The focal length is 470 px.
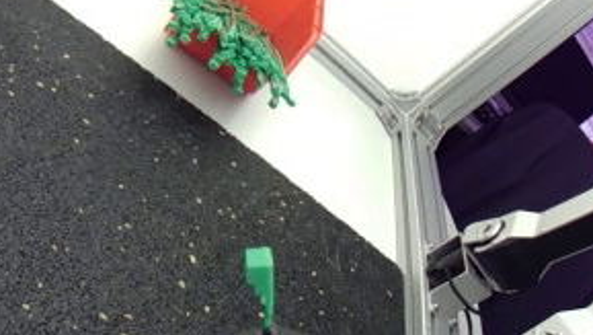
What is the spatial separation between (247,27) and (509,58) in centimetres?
47.0

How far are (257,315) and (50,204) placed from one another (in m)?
0.18

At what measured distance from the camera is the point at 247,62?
39.9 centimetres

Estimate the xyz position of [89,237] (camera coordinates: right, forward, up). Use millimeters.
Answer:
(-141, 292, -46)

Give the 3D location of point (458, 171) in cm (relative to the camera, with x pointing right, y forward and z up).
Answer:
(38.2, 105.2, -0.4)

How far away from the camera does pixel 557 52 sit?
5.477 ft

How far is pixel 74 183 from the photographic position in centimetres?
30.9

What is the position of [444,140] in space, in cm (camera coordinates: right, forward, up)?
(38.0, 115.7, 7.3)

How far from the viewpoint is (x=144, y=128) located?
0.39m

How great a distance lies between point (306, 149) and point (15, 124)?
1.190ft

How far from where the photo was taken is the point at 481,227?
1.638 ft

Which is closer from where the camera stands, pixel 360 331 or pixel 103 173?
pixel 103 173

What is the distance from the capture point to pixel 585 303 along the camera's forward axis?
984mm

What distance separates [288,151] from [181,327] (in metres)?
0.29

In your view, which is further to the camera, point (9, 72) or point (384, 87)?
point (384, 87)

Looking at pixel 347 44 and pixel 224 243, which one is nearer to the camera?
pixel 224 243

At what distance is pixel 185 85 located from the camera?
19.14 inches

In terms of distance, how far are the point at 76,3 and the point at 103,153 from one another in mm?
214

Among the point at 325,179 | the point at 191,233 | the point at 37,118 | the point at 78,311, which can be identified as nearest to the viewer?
the point at 78,311

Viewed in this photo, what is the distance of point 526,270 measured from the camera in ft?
1.46

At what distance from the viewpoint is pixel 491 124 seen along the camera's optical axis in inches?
42.03

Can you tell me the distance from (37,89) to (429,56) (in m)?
0.66

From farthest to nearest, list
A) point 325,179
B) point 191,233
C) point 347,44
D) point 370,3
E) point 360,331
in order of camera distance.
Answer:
1. point 347,44
2. point 370,3
3. point 325,179
4. point 360,331
5. point 191,233
